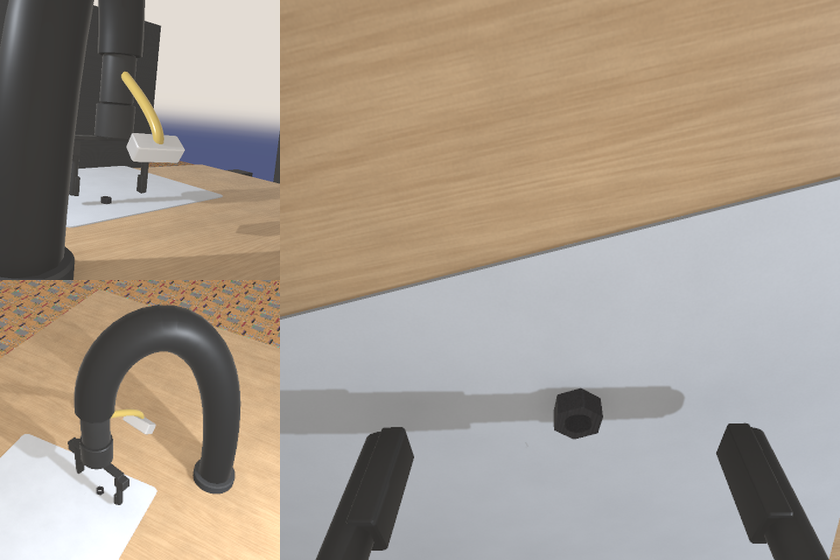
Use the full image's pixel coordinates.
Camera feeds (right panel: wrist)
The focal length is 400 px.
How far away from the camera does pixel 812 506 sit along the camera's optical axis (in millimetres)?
195

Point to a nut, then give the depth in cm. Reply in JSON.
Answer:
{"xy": [578, 405], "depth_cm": 13.7}

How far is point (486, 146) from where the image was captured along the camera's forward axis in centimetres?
9.6

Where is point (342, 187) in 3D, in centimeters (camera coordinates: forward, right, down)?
(10.1, -5.5, -2.4)

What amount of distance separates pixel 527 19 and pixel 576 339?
0.09m

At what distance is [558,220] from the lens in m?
0.11

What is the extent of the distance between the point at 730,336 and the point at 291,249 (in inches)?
5.30

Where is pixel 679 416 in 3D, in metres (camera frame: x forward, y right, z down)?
(0.153, 0.046, 0.053)

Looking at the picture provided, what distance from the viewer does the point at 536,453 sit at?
0.16m

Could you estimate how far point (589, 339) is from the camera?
130 mm

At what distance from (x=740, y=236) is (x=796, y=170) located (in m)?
0.02

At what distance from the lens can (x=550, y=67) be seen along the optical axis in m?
0.09

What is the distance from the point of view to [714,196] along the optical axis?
0.10 m

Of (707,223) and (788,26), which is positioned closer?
(788,26)

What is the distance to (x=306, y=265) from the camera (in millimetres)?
113

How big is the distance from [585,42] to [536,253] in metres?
0.05
